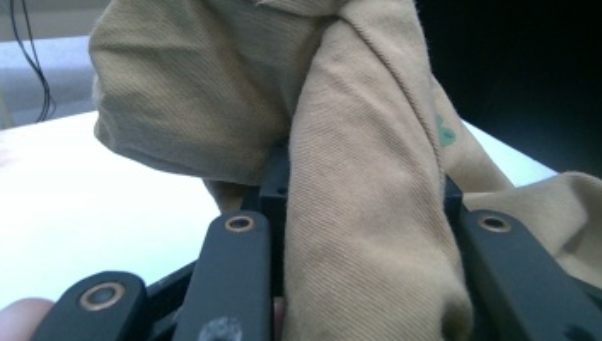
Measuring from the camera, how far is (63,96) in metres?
1.464

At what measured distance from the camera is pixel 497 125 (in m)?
0.982

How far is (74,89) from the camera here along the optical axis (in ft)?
4.851

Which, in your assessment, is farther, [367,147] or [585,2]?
[585,2]

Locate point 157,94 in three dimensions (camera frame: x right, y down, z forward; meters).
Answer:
(-0.038, -0.020, 0.097)

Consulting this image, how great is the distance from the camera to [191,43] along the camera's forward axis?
0.303ft

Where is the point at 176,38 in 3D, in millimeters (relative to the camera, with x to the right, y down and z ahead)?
(-31, -33, 92)

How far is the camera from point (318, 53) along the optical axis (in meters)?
0.087

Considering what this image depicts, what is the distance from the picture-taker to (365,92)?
0.076 meters

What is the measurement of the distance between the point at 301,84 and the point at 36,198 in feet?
0.955

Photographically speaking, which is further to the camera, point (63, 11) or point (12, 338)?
point (63, 11)

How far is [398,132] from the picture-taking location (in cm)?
7.2

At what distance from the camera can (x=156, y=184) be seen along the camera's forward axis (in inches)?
12.82

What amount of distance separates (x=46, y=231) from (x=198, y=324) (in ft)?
0.911

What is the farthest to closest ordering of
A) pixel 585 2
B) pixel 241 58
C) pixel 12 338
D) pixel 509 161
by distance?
pixel 585 2 > pixel 509 161 > pixel 241 58 > pixel 12 338

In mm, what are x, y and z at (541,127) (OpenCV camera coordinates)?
(589, -107, 892)

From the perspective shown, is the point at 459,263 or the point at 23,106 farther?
the point at 23,106

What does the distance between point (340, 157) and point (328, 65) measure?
2.3 centimetres

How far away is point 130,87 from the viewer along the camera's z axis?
95 millimetres

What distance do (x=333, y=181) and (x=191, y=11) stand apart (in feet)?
0.183

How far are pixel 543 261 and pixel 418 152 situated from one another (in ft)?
0.094

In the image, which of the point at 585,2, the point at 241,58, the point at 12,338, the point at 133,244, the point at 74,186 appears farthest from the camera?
the point at 585,2
